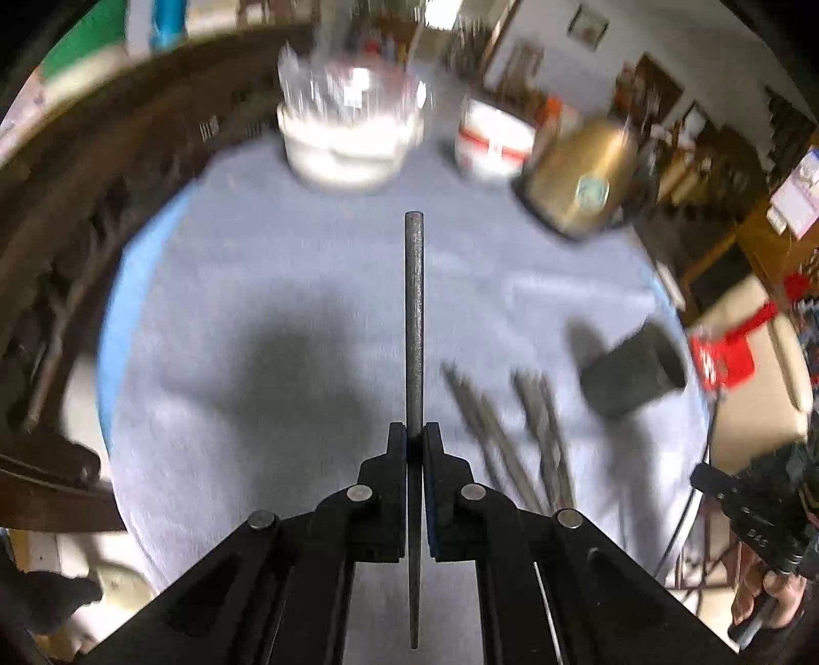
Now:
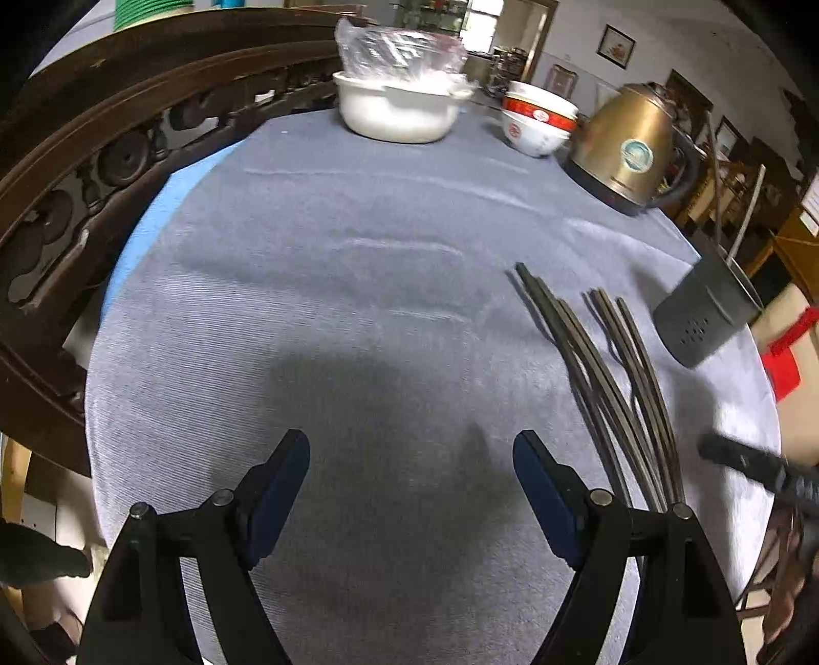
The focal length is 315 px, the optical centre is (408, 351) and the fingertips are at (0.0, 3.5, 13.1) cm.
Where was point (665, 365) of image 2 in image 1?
[587, 428]
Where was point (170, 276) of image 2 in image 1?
[156, 399]
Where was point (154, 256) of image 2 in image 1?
[135, 371]
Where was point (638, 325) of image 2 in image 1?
[560, 398]
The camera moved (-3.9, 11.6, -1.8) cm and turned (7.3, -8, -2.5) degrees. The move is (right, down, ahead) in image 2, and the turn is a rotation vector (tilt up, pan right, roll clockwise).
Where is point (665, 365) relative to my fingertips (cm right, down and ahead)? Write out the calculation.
In image 1: (587, 428)
Lens distortion: too large to triangulate
Depth ≈ 21.6 cm
Right of the camera ≈ 23.5 cm
Down from the camera ≈ 1.3 cm
Offset = (right, down, depth) - fingertips = (23.5, 1.3, 21.6) - (0.0, 3.5, 13.1) = (23.5, -2.2, 8.5) cm
Between the fingers? no
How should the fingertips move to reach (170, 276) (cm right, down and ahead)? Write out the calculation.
In image 1: (156, 399)
Lens distortion: too large to triangulate
Depth ≈ 17.7 cm
Right of the camera ≈ -17.4 cm
Down from the camera ≈ -5.5 cm
Offset = (right, down, depth) - fingertips = (-17.4, -5.5, 17.7) - (0.0, 3.5, 13.1) = (-17.4, -9.0, 4.6) cm
Between the fingers? no
